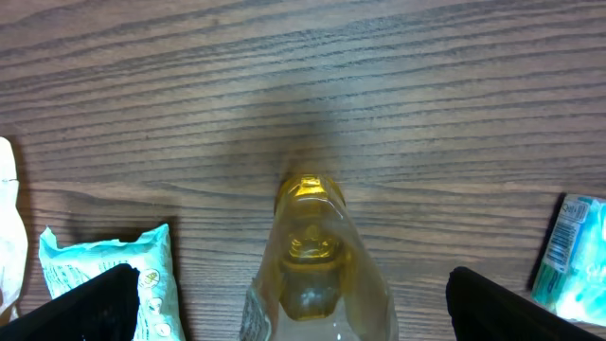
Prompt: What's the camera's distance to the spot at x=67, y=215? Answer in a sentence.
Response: It's roughly 20.7 centimetres from the lens.

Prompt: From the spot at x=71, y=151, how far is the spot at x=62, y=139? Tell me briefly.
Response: 0.9 centimetres or so.

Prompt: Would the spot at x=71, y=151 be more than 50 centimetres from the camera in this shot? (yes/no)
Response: No.

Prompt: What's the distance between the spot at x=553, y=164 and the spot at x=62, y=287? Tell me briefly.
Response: Approximately 32.0 centimetres.

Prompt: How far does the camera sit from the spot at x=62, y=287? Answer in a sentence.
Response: The depth is 18.6 centimetres.

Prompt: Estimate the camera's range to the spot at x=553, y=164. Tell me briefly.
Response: Somewhere near 19.8 centimetres.

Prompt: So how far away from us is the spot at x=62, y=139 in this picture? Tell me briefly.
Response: Looks like 20.0 centimetres.

